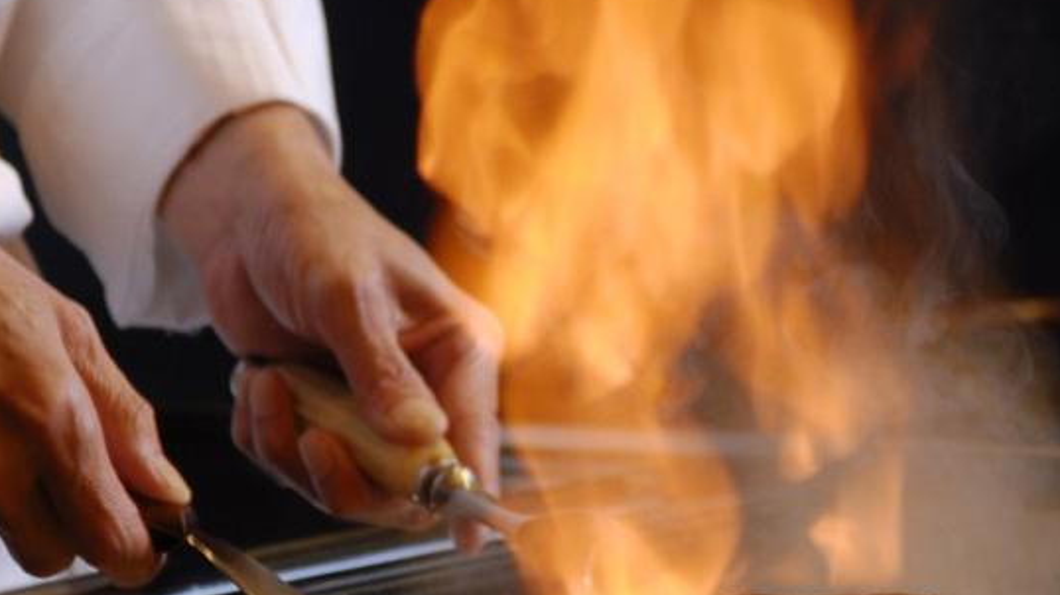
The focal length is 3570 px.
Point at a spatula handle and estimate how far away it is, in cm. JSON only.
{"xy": [365, 442], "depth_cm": 122.9}
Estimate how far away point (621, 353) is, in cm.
151.7
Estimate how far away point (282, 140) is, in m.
1.343
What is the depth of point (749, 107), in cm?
151.6
